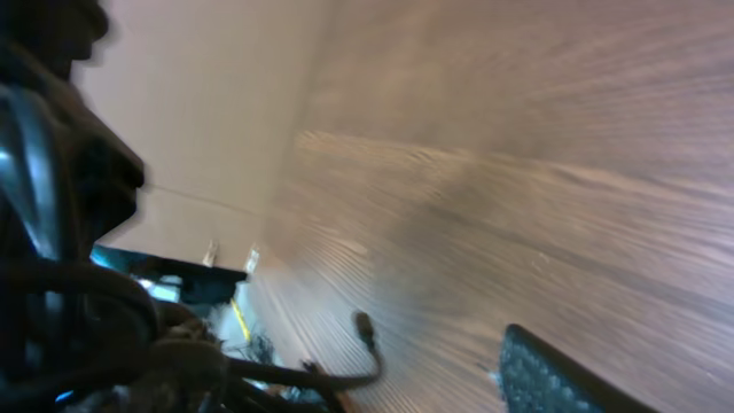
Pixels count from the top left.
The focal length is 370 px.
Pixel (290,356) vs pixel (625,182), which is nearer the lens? pixel (625,182)
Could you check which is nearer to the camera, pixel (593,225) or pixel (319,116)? pixel (593,225)
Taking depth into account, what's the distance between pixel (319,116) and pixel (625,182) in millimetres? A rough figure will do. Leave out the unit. 640
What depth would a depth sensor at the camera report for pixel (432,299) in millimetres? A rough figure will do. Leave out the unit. 417
